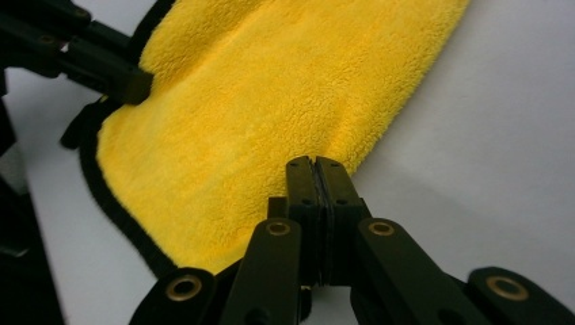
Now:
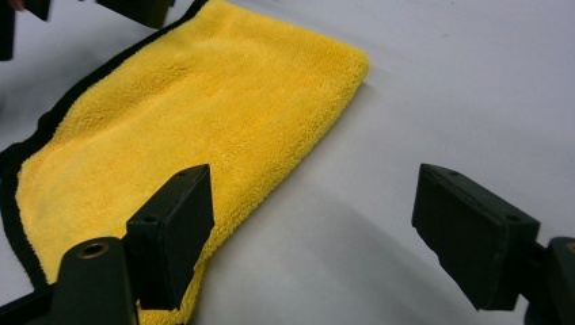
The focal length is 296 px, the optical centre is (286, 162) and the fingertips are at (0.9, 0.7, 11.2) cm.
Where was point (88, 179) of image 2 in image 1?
[175, 131]
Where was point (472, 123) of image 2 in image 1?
out of view
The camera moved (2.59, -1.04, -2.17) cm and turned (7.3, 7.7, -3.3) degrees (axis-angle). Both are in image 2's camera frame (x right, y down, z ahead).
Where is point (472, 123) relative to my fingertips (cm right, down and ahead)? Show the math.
In image 1: out of view, so can't triangulate
Estimated depth: about 16.0 cm
Right of the camera = (x - centre x) * depth / focal length = (472 - 286) * 16.0 / 296 = 10.1 cm
Down from the camera = (y - centre y) * depth / focal length = (123 - 162) * 16.0 / 296 = -2.1 cm
Offset = (right, down, depth) - fingertips = (10.1, -2.1, 16.0) - (0.9, 0.7, 11.2) = (9.2, -2.8, 4.8) cm
Between the fingers? no
